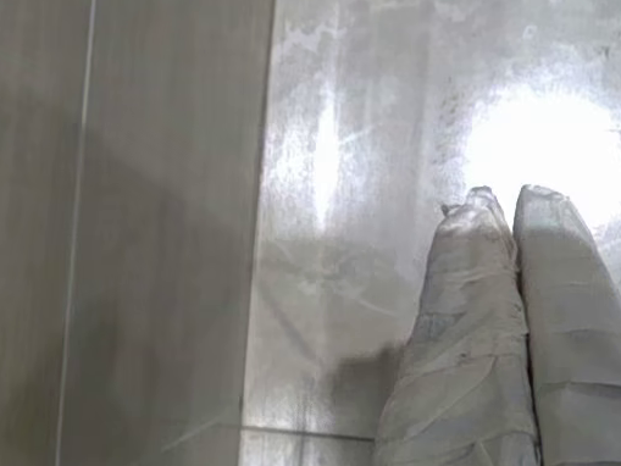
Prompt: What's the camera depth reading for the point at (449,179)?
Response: roughly 61.6 centimeters

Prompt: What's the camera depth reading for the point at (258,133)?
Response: roughly 62.8 centimeters

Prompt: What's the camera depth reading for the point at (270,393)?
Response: roughly 63.4 centimeters

